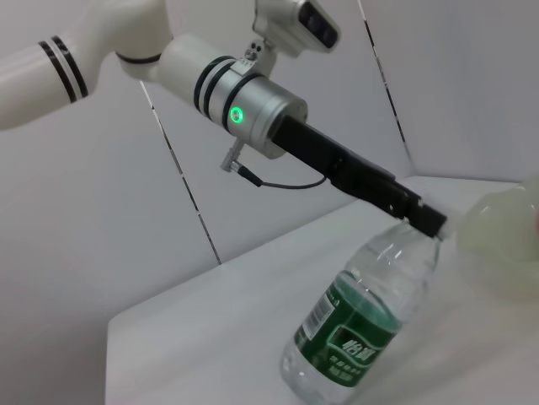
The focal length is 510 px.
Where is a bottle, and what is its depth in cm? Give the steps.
Position in the image: (373, 297)
Edges: (329, 287), (393, 336)
Span in pixels = √((393 − 329)² + (336 − 287)²) = 81 px
Real span ≈ 5.7 cm
Distance = focal length × real span ÷ span in pixels = 510 × 5.7 ÷ 81 = 35.9 cm
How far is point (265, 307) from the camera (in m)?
0.64
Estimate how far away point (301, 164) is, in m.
0.92
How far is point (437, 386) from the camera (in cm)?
37.6
